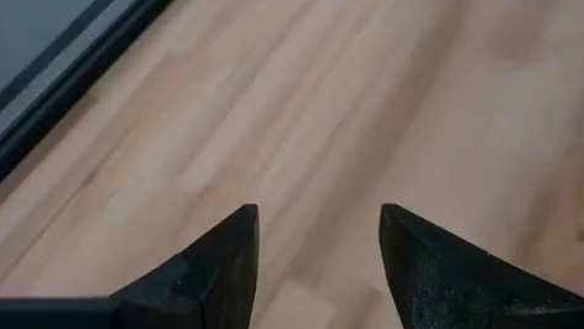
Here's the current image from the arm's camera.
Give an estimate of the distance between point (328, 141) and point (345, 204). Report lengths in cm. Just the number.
5.7
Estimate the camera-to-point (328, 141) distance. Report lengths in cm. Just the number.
33.8
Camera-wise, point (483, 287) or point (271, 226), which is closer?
point (483, 287)
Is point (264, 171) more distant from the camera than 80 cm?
No.
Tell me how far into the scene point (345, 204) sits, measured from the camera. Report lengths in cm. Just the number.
31.6
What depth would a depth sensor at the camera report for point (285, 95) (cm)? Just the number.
35.9
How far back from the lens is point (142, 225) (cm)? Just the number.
31.7
